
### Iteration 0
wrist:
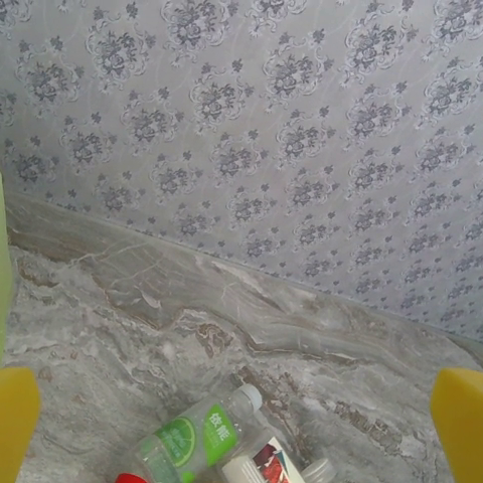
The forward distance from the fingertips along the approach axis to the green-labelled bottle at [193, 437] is 0.19 metres.
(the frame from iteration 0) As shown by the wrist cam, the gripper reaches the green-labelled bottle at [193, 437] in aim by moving down.

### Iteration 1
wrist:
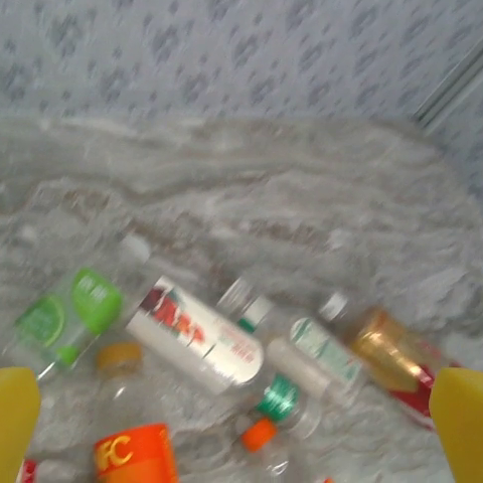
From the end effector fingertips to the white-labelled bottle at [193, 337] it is 0.25 metres.
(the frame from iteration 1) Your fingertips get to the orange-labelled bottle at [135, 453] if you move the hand 0.07 metres to the left, 0.19 metres down and 0.12 metres forward.
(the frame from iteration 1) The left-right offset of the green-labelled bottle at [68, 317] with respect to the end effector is 0.13 metres to the left.
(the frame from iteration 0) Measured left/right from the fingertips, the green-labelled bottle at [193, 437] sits 0.04 metres to the left.
